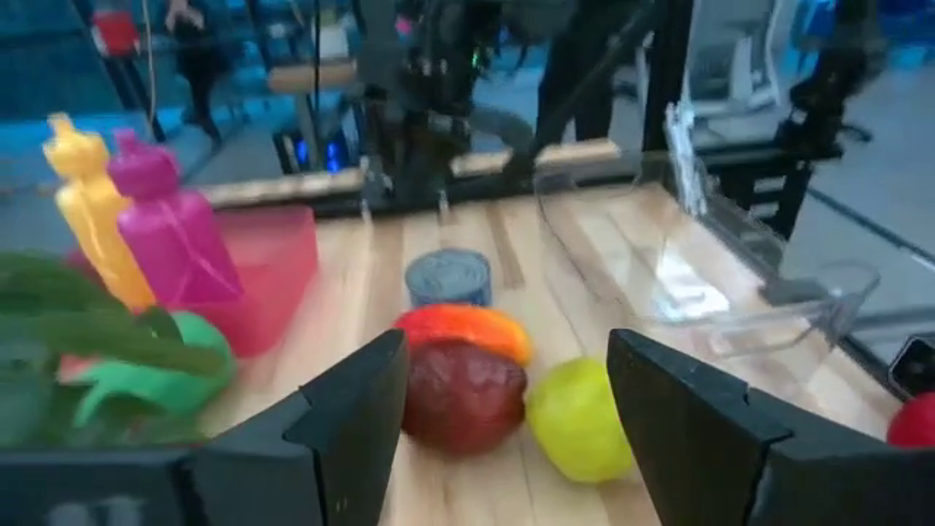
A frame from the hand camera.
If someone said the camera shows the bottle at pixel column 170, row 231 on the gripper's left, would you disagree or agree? Agree.
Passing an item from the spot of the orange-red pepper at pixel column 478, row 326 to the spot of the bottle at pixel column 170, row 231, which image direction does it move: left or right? Left.
